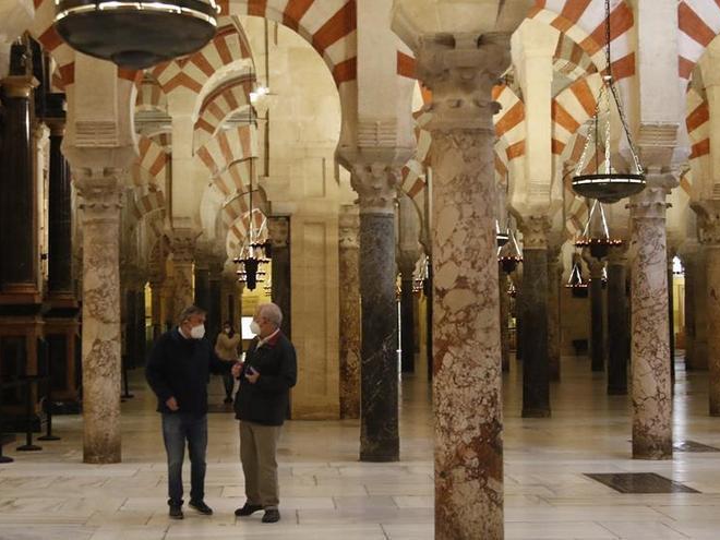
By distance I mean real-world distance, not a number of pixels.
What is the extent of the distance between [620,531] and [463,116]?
77.0 inches

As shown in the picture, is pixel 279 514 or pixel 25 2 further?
pixel 279 514

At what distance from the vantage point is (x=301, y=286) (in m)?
10.4

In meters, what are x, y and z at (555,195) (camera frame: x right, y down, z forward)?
(1.91, -0.72, 11.70)

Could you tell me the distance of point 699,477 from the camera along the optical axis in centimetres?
688

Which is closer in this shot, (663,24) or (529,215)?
(663,24)

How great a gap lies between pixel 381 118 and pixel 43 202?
19.1 ft

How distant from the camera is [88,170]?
7.29 meters

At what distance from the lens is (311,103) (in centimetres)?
1029

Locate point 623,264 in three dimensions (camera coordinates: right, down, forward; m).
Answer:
(3.51, -0.07, 16.00)

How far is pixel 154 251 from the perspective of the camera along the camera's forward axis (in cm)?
2407

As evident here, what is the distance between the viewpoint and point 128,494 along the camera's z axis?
6109 millimetres

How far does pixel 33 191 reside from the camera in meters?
10.0

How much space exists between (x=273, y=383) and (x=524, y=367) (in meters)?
6.25

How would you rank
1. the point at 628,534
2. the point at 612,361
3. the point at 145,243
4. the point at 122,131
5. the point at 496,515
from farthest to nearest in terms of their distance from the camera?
the point at 145,243
the point at 612,361
the point at 122,131
the point at 628,534
the point at 496,515

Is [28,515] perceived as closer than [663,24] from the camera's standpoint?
Yes

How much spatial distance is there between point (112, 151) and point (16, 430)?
3097 mm

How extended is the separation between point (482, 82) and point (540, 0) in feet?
14.0

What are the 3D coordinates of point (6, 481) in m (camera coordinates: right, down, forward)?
(-2.01, 1.20, 6.72)

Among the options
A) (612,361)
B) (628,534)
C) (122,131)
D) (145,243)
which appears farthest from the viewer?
(145,243)

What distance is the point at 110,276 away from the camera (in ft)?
23.9

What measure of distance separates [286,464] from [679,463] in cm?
246

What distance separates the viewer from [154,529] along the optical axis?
509 centimetres
